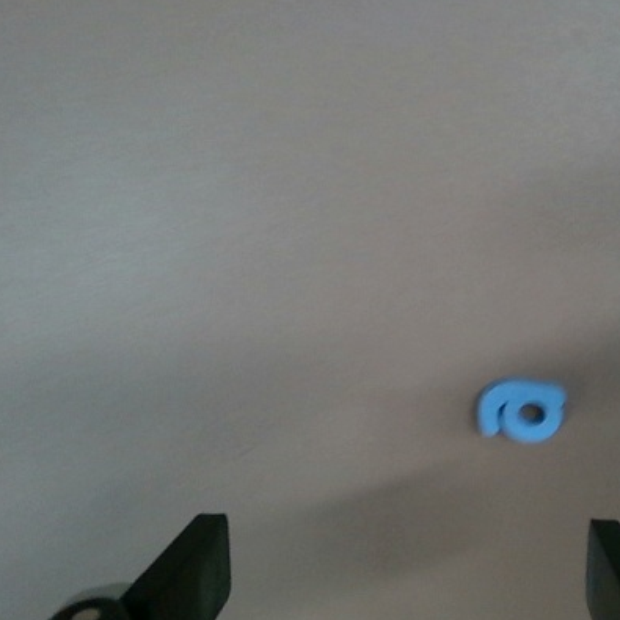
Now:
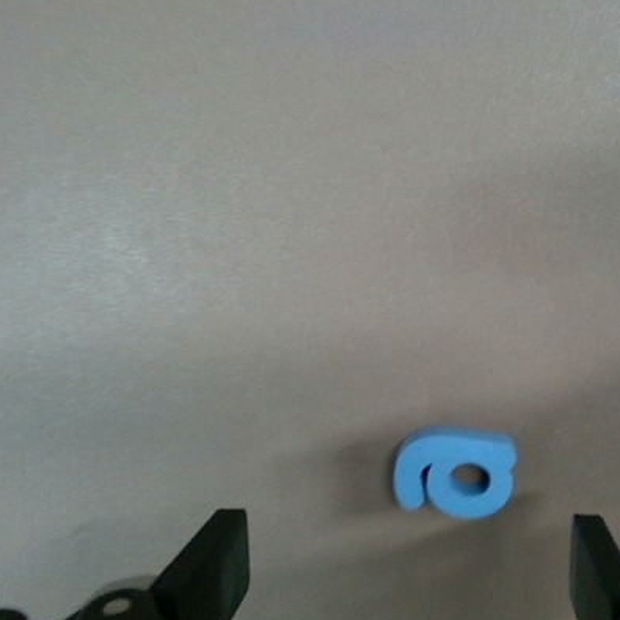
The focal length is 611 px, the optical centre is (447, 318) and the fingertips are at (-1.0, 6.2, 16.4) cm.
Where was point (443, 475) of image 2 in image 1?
[513, 412]
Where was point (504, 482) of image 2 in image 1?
[557, 415]
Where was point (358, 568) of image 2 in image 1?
[445, 481]
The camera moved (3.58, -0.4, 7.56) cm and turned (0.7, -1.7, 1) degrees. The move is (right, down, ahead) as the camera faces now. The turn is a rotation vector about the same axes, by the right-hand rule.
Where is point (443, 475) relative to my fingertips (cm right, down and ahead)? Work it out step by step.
Same point in image 1: (513, 412)
Lens distortion: small
With the camera's turn undone = (513, 412) rotated by (-0.7, 1.7, -1) degrees = (533, 419)
Shift in x = 533 - 443 = 90 px
Pixels from centre = 533 - 447 = 86 px
Depth = (focal length * move right - pixels from centre * move ahead) / shift = (611 * 3.58 - 86 * 7.56) / 90 = (2187.38 - 650.16) / 90 = 1537.22 / 90 = 17.1 cm
Right of the camera = (x - centre x) * depth / focal length = (443 - 447) * 17.1 / 611 = -0.1 cm
Down from the camera = (y - centre y) * depth / focal length = (475 - 318) * 17.1 / 611 = 4.4 cm
Offset = (right, down, depth) - fingertips = (-0.1, 4.4, 17.1) - (-1.0, 6.2, 16.4) = (0.9, -1.8, 0.7) cm
Is that point where the fingertips would close? maybe
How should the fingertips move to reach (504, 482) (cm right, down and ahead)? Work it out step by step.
Same point in image 1: (557, 415)
Lens distortion: small
With the camera's turn undone = (557, 415) rotated by (-0.7, 1.7, -1) degrees = (578, 421)
Shift in x = 578 - 504 = 74 px
Pixels from centre = 578 - 447 = 131 px
Depth = (focal length * move right - pixels from centre * move ahead) / shift = (611 * 3.58 - 131 * 7.56) / 74 = (2187.38 - 990.36) / 74 = 1197.02 / 74 = 16.2 cm
Right of the camera = (x - centre x) * depth / focal length = (504 - 447) * 16.2 / 611 = 1.5 cm
Down from the camera = (y - centre y) * depth / focal length = (482 - 318) * 16.2 / 611 = 4.3 cm
Offset = (right, down, depth) - fingertips = (1.5, 4.3, 16.2) - (-1.0, 6.2, 16.4) = (2.5, -1.9, -0.2) cm
Is that point where the fingertips would close? no
